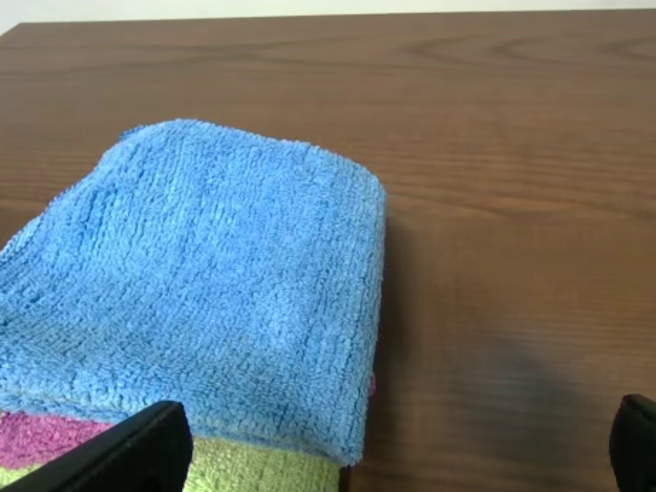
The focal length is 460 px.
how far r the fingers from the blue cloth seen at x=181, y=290 That's about 104 mm.
